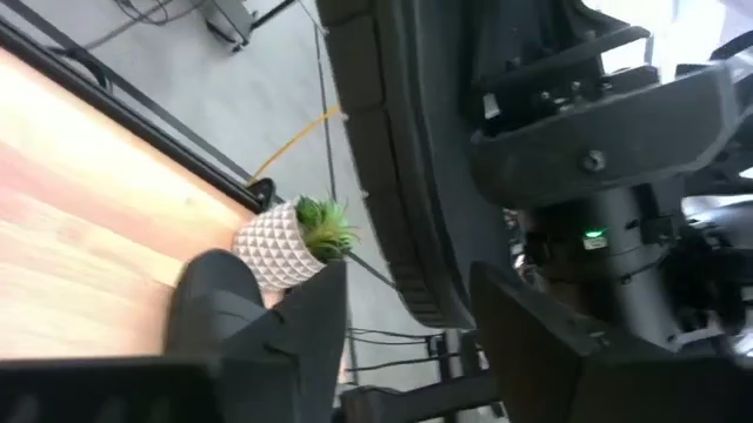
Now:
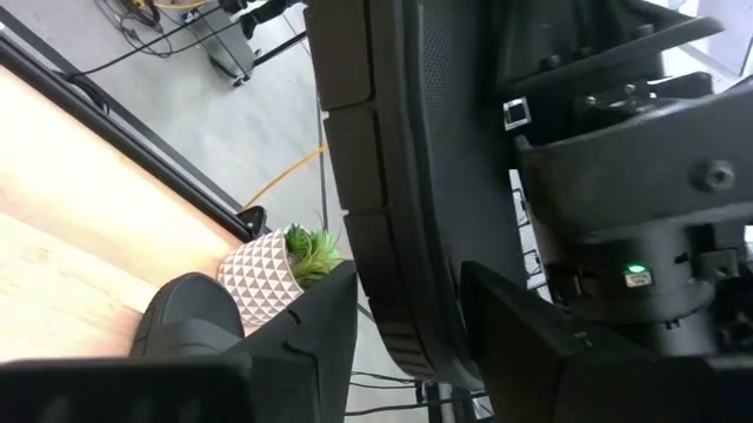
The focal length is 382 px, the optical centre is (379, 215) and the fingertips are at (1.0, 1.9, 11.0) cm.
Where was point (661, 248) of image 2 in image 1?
[616, 216]
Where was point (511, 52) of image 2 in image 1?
[484, 54]
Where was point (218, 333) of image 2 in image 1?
[241, 303]
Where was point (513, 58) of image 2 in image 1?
[486, 59]
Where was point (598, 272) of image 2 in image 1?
[564, 238]
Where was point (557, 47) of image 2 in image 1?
[525, 46]
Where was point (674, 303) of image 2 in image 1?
[627, 262]
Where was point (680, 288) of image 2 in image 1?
[632, 249]
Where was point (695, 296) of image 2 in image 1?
[646, 256]
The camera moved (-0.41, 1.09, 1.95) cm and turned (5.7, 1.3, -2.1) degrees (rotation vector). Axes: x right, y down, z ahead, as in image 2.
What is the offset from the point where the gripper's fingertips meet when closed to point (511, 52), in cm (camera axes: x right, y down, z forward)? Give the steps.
Same point in image 1: (484, 54)
Lens distortion: small
With the camera's turn undone = (484, 54) rotated by (-5.7, -1.3, 2.1) degrees = (476, 101)
Disparity in y = 101 - 52 = 49 px
Pixels from centre = 101 - 215 = -114 px
Depth = (focal length * move down - pixels from centre * move ahead) / disparity = (382 * 1.09 - (-114) * 1.95) / 49 = (416.38 - (-222.3)) / 49 = 638.68 / 49 = 13.0 cm
Right of the camera = (x - centre x) * depth / focal length = (511 - 379) * 13.0 / 382 = 4.5 cm
Down from the camera = (y - centre y) * depth / focal length = (52 - 215) * 13.0 / 382 = -5.5 cm
Offset = (right, down, depth) - fingertips = (4.5, -5.5, 13.0) - (1.0, 1.9, 11.0) = (3.5, -7.4, 2.0) cm
Between the fingers? no
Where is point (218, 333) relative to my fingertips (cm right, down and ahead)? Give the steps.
Same point in image 1: (241, 303)
Lens distortion: small
With the camera's turn undone = (241, 303) rotated by (-5.7, -1.3, 2.1) degrees = (223, 340)
Disparity in y = 340 - 333 = 7 px, too small to triangulate
Estimated depth ~ 27.2 cm
Right of the camera ~ -11.6 cm
Down from the camera ~ 8.5 cm
Offset = (right, down, depth) - fingertips = (-11.6, 8.5, 27.2) - (1.0, 1.9, 11.0) = (-12.6, 6.6, 16.2) cm
Between the fingers? no
